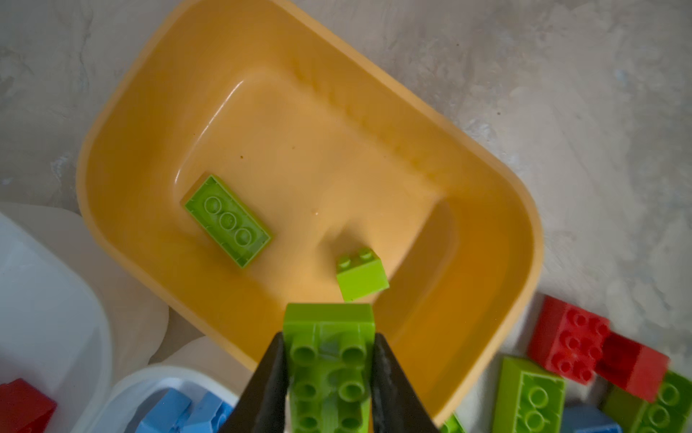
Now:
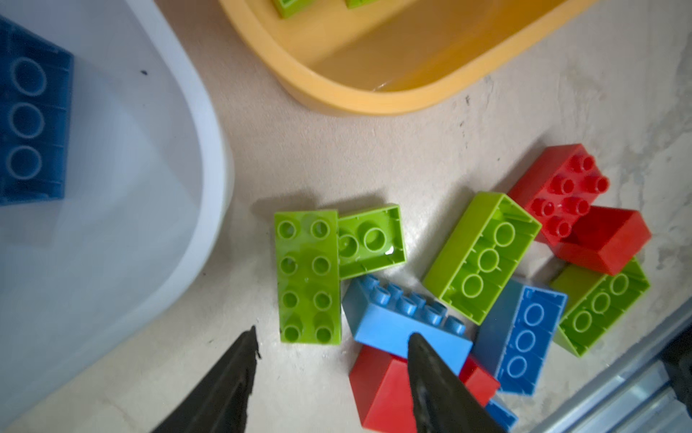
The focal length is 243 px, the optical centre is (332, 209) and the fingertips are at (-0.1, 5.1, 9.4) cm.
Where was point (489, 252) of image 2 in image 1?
[533, 414]
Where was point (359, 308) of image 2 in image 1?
out of view
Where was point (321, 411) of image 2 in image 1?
out of view
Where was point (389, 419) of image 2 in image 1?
out of view
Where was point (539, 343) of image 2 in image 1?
out of view
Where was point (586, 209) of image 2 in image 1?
[598, 353]
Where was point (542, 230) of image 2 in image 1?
[569, 380]
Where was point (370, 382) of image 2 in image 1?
out of view
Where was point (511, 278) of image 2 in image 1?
[561, 426]
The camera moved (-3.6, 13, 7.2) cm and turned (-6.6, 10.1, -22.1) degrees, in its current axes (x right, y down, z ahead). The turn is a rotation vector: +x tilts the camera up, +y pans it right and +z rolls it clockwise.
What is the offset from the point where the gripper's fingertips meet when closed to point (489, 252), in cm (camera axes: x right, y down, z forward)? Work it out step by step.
Same point in image 1: (533, 414)
Lens distortion: small, but non-square pixels can throw off triangulation
Depth ≈ 13.7 cm
Right of the camera = (x - centre x) · depth / focal length = (489 - 332) · 13.7 / 243 = 8.9 cm
Down from the camera = (y - centre y) · depth / focal length = (252 - 209) · 13.7 / 243 = 2.4 cm
Offset = (right, down, depth) - fingertips = (8.9, 2.4, 13.7) - (-0.1, 5.1, 9.4) = (9.0, -2.7, 4.3) cm
Between the fingers? no
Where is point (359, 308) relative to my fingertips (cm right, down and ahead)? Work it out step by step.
Same point in image 1: out of view, so can't triangulate
Depth ≈ 12.4 cm
Right of the camera ≈ 1.4 cm
Down from the camera ≈ 4.8 cm
Offset = (right, down, depth) - fingertips = (1.4, 4.8, 12.4) - (-0.1, 5.1, 9.4) = (1.5, -0.3, 3.0) cm
Between the fingers? no
